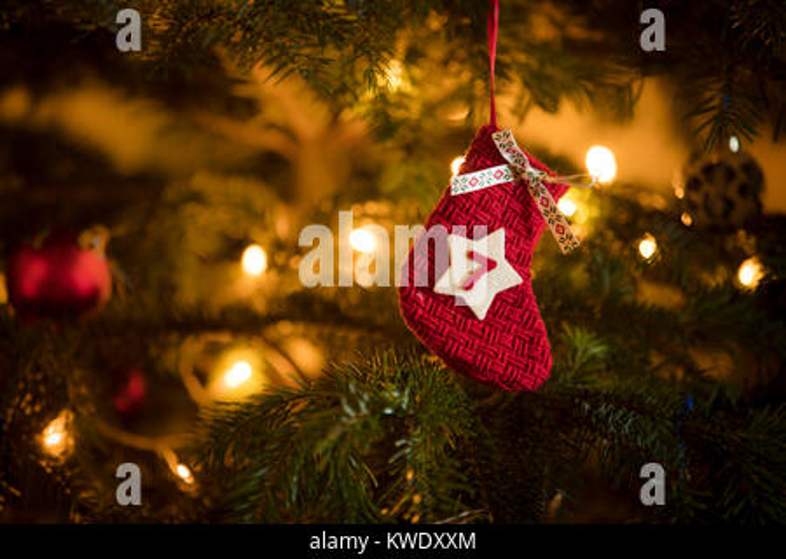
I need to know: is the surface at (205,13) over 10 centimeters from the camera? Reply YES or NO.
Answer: YES.
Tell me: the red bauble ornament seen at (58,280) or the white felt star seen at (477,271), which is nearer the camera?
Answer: white felt star
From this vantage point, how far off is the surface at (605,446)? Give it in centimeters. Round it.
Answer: 31
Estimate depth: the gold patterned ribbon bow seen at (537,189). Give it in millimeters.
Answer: 308
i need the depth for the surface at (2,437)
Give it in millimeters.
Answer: 353
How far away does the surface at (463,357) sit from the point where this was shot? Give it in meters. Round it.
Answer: 0.29
